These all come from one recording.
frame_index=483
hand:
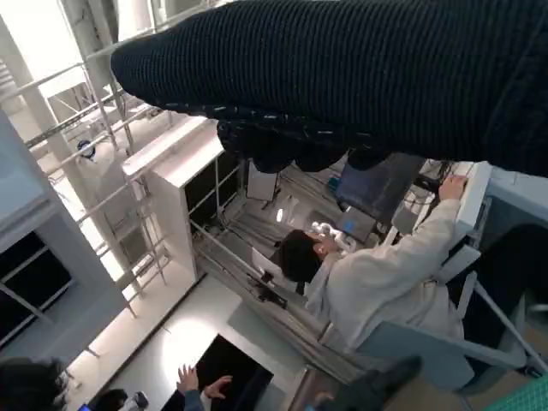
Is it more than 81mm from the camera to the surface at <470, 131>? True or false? false
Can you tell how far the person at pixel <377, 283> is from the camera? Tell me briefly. It's roughly 1012mm from the lens.
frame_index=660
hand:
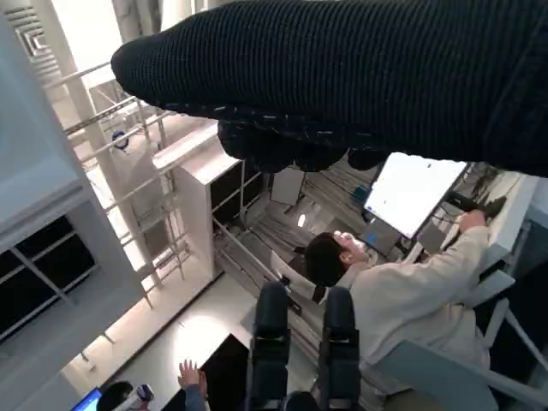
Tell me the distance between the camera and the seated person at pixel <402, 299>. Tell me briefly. About 905mm.
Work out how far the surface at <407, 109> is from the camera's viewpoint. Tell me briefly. The surface at <407, 109> sits about 65mm away.
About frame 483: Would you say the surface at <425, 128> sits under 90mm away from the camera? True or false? true
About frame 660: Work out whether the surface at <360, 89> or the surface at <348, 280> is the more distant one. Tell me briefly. The surface at <348, 280> is further.
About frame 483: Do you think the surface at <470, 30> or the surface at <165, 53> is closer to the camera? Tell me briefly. The surface at <470, 30> is closer.
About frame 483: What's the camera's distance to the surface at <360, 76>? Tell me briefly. About 67mm.
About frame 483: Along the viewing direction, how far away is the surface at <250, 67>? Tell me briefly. Maybe 75mm.
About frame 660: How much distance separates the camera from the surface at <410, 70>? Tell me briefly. Estimated at 62mm.
